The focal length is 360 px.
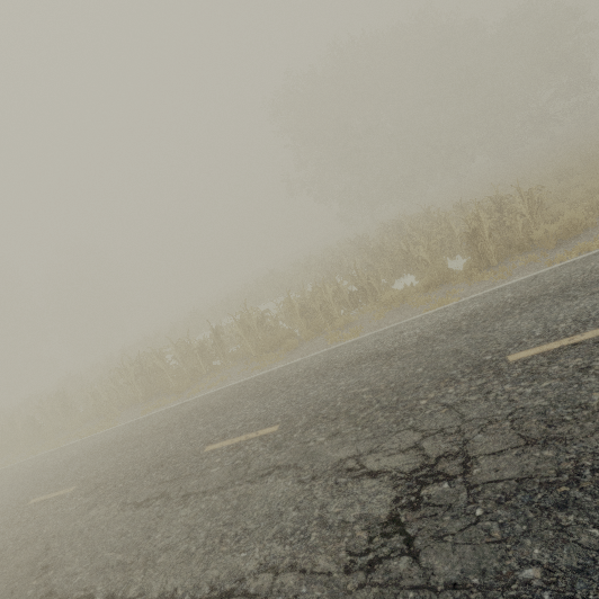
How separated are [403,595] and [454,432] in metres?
2.01

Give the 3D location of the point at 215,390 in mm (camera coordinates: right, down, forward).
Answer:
(-2657, 2895, 11249)

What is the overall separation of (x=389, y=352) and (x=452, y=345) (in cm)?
138

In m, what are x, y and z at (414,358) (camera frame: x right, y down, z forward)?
(2.20, 1.15, 6.86)

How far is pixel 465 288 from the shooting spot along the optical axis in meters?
9.96

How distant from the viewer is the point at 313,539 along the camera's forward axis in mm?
3992

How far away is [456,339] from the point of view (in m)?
6.83

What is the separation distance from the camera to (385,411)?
5630 millimetres

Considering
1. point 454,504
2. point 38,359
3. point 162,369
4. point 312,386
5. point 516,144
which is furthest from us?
point 38,359

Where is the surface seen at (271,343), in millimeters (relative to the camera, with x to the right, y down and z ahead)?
(-1018, 1666, 13121)

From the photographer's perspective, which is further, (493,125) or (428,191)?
(428,191)

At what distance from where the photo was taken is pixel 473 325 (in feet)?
23.2

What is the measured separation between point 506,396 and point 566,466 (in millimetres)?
1304

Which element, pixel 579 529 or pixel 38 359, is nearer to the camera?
pixel 579 529

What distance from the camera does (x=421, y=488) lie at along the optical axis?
13.0ft

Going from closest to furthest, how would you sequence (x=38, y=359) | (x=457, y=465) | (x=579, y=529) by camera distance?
(x=579, y=529)
(x=457, y=465)
(x=38, y=359)

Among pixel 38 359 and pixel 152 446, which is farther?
pixel 38 359

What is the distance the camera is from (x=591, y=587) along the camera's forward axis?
2.55 metres

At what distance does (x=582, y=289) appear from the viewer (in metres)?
6.44

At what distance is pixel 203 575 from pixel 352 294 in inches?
439
